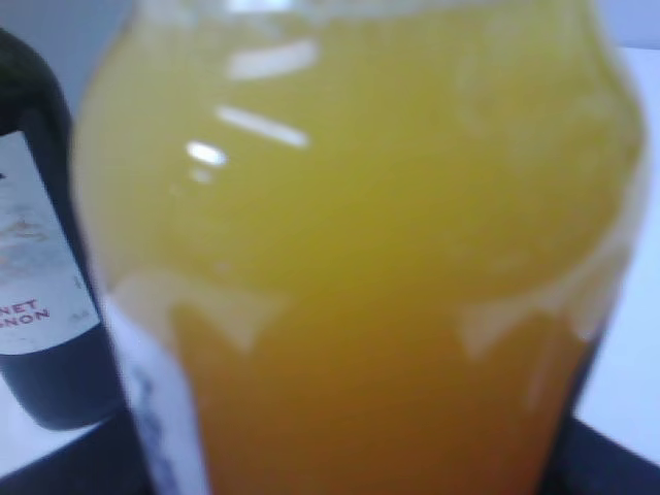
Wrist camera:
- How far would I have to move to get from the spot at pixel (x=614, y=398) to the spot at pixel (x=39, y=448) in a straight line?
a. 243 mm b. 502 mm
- a. 243 mm
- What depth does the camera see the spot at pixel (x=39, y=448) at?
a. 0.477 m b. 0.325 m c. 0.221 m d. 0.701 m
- c. 0.221 m
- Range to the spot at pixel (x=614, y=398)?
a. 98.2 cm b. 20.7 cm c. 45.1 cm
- b. 20.7 cm
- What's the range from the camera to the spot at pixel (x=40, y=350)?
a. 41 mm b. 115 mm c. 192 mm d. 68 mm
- c. 192 mm
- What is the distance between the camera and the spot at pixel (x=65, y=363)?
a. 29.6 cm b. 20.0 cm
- b. 20.0 cm
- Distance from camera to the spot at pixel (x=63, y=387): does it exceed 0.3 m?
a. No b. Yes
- a. No
